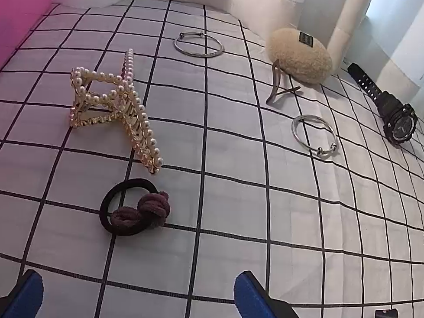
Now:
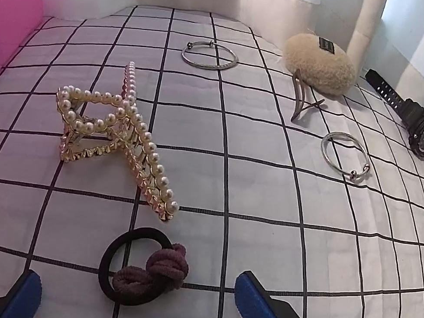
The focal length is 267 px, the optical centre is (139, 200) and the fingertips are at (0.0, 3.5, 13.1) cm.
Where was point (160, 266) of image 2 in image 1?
[148, 205]
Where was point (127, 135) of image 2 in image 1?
[124, 108]
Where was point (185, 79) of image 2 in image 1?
[175, 64]
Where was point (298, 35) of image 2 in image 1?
[281, 29]
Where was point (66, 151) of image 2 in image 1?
[75, 119]
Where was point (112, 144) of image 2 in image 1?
[112, 115]
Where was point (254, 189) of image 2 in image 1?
[227, 155]
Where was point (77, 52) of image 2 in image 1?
[82, 38]
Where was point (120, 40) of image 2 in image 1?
[121, 28]
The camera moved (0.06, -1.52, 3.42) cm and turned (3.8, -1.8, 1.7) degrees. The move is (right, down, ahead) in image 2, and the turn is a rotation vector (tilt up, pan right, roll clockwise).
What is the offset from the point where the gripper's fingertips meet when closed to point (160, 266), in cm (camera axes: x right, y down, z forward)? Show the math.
Match in image 1: (148, 205)
Lens distortion: small
With the camera's turn undone = (148, 205) rotated by (-3.8, 1.8, -1.7) degrees = (157, 222)
Shift in y = 222 − 266 = -44 px
Pixels from centre = 222 − 200 = 22 px
Depth = (focal length × move down − pixels from centre × move ahead) ÷ shift = (267 × (-1.52) − 22 × 3.42) ÷ (-44) = (-405.84 − 75.24) ÷ (-44) = -481.08 ÷ (-44) = 10.9 cm
Right of the camera = (x − centre x) × depth ÷ focal length = (160 − 139) × 10.9 ÷ 267 = 0.9 cm
Down from the camera = (y − centre y) × depth ÷ focal length = (266 − 200) × 10.9 ÷ 267 = 2.7 cm
From the fingertips = (right, down, depth) − fingertips = (0.9, 2.7, 10.9) − (0.0, 3.5, 13.1) = (0.9, -0.8, -2.2) cm
If I closed now, would that point be between the fingertips? maybe
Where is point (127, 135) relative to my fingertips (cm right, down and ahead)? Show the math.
Match in image 1: (124, 108)
Lens distortion: small
With the camera's turn undone = (124, 108) rotated by (-3.8, 1.8, -1.7) degrees = (130, 128)
Shift in y = 128 − 135 = -7 px, too small to triangulate
Estimated depth ≈ 14.3 cm
Right of the camera = (x − centre x) × depth ÷ focal length = (127 − 139) × 14.3 ÷ 267 = -0.6 cm
Down from the camera = (y − centre y) × depth ÷ focal length = (135 − 200) × 14.3 ÷ 267 = -3.5 cm
From the fingertips = (right, down, depth) − fingertips = (-0.6, -3.5, 14.3) − (0.0, 3.5, 13.1) = (-0.6, -7.0, 1.2) cm
If I closed now, would that point be between the fingertips? no
